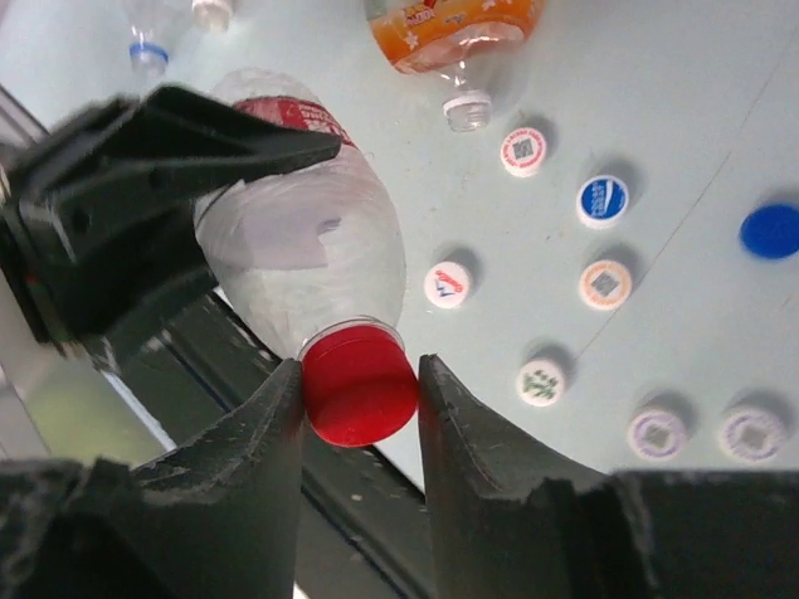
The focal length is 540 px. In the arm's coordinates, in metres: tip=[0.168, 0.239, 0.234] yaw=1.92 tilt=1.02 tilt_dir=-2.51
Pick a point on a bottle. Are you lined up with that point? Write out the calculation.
Bottle: pixel (298, 232)
Going straight down, the gripper lands at: (361, 367)
Error right in the image ≈ -0.034 m
Error up in the image ≈ 0.045 m
Image right, in the arm's axes = (cos(yaw), sin(yaw)) = (cos(1.92), sin(1.92)) = (-0.342, 0.940)
Image up, in the arm's axes = (-sin(yaw), cos(yaw)) = (-0.940, -0.342)
Move = error right * image right + error up * image up = -0.034 * (-0.342, 0.940) + 0.045 * (-0.940, -0.342) = (-0.031, -0.047) m
Target = tip + move = (0.168, 0.239) + (-0.031, -0.047) = (0.137, 0.192) m
Distance to move = sqrt((-0.031)^2 + (-0.047)^2) = 0.056 m
Lined up (within 0.02 m)? 0.056 >= 0.02, so no
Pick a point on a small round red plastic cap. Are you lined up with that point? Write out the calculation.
Small round red plastic cap: pixel (357, 376)
Going straight down, the gripper lands at: (361, 367)
Error right in the image ≈ 0.006 m
Error up in the image ≈ -0.002 m
Image right, in the arm's axes = (cos(yaw), sin(yaw)) = (cos(1.92), sin(1.92)) = (-0.342, 0.940)
Image up, in the arm's axes = (-sin(yaw), cos(yaw)) = (-0.940, -0.342)
Move = error right * image right + error up * image up = 0.006 * (-0.342, 0.940) + (-0.002) * (-0.940, -0.342) = (0.000, 0.006) m
Target = tip + move = (0.168, 0.239) + (0.000, 0.006) = (0.168, 0.245) m
Distance to move = sqrt(0.000^2 + 0.006^2) = 0.006 m
Lined up (within 0.02 m)? 0.006 < 0.02, so yes
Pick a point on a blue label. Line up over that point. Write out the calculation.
Blue label: pixel (602, 194)
Going straight down, the gripper lands at: (361, 367)
Error right in the image ≈ 0.057 m
Error up in the image ≈ 0.093 m
Image right, in the arm's axes = (cos(yaw), sin(yaw)) = (cos(1.92), sin(1.92)) = (-0.342, 0.940)
Image up, in the arm's axes = (-sin(yaw), cos(yaw)) = (-0.940, -0.342)
Move = error right * image right + error up * image up = 0.057 * (-0.342, 0.940) + 0.093 * (-0.940, -0.342) = (-0.107, 0.022) m
Target = tip + move = (0.168, 0.239) + (-0.107, 0.022) = (0.061, 0.261) m
Distance to move = sqrt((-0.107)^2 + 0.022^2) = 0.109 m
Lined up before the move (within 0.02 m)? 0.109 >= 0.02, so no
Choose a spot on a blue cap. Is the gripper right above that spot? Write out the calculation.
Blue cap: pixel (776, 227)
Going straight down, the gripper lands at: (361, 367)
Error right in the image ≈ 0.144 m
Error up in the image ≈ 0.067 m
Image right, in the arm's axes = (cos(yaw), sin(yaw)) = (cos(1.92), sin(1.92)) = (-0.342, 0.940)
Image up, in the arm's axes = (-sin(yaw), cos(yaw)) = (-0.940, -0.342)
Move = error right * image right + error up * image up = 0.144 * (-0.342, 0.940) + 0.067 * (-0.940, -0.342) = (-0.112, 0.112) m
Target = tip + move = (0.168, 0.239) + (-0.112, 0.112) = (0.056, 0.351) m
Distance to move = sqrt((-0.112)^2 + 0.112^2) = 0.158 m
Lined up (within 0.02 m)? 0.158 >= 0.02, so no
